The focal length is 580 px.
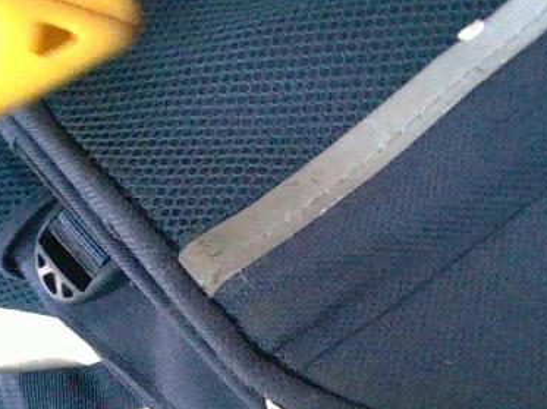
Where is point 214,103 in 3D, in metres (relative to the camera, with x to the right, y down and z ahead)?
(-0.010, -0.018, 0.106)

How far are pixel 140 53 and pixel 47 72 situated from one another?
0.084ft

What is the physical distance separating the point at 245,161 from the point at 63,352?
0.582 ft

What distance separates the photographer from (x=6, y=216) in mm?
186

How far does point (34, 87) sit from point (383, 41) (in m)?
0.058

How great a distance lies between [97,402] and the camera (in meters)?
0.229

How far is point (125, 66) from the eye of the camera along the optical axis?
116 millimetres

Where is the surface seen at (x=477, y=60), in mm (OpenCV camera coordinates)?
(33, -23, 95)

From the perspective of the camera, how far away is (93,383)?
0.230 metres

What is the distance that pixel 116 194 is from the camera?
103 mm

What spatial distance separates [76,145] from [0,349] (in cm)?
18.1

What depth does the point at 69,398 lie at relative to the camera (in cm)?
23.1

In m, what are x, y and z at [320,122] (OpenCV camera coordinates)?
(0.008, -0.014, 0.098)

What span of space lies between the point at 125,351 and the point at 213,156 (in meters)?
0.113

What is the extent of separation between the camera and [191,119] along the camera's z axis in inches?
4.16

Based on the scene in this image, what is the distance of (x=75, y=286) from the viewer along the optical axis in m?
0.188

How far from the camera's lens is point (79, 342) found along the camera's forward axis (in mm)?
237
